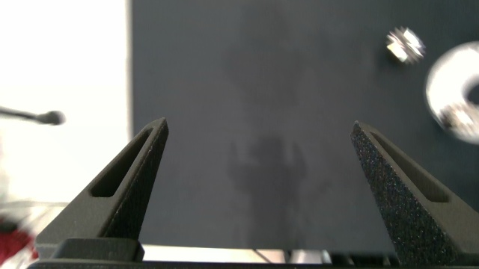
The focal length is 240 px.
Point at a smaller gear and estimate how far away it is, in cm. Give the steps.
Location: (405, 45)
Edge pixels: (391, 31), (418, 59)
Size in the image = √((418 − 391)² + (59 − 31)²) = 39 px
Physical size ≈ 6.1 cm
Depth = focal length × physical size ÷ size in the image = 240 × 6.1 ÷ 39 = 37.5 cm
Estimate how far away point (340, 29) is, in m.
0.398
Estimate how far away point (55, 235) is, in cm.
6.4
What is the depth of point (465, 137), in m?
0.366
